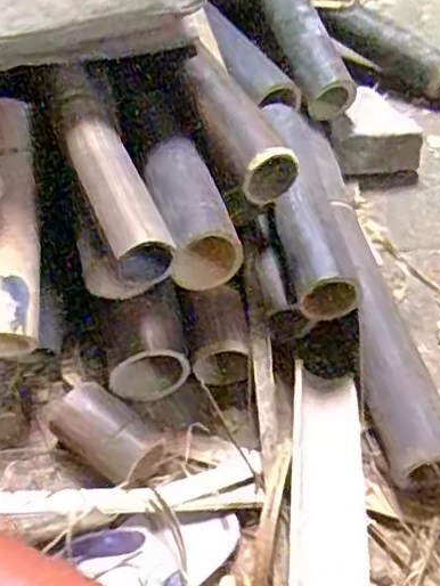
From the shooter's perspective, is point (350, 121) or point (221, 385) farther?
point (350, 121)

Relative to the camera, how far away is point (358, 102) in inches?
34.25

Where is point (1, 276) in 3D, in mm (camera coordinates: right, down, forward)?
(-188, -14, 611)

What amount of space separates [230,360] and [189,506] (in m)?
0.138

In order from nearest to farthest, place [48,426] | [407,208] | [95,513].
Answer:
[95,513] → [48,426] → [407,208]

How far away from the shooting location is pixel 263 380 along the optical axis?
652 mm

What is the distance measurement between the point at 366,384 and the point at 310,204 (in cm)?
19.6

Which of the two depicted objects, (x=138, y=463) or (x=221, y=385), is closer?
(x=138, y=463)

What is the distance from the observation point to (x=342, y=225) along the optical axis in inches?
28.76

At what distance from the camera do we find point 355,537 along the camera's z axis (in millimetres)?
581

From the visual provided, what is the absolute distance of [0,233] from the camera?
64.2 centimetres

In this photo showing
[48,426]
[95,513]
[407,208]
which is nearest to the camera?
[95,513]

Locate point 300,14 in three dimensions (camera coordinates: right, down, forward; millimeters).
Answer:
(107, -371, 930)

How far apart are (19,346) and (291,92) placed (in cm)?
44.2

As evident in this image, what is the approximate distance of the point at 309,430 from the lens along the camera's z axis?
2.118ft

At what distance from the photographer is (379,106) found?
0.865m

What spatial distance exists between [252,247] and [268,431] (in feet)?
0.670

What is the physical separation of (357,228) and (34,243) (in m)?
0.341

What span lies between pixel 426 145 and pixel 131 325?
0.511m

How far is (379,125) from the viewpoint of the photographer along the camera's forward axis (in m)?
0.870

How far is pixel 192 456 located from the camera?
64.8cm

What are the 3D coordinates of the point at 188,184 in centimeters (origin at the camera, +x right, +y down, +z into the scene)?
(-2.8, -9.6, 62.0)
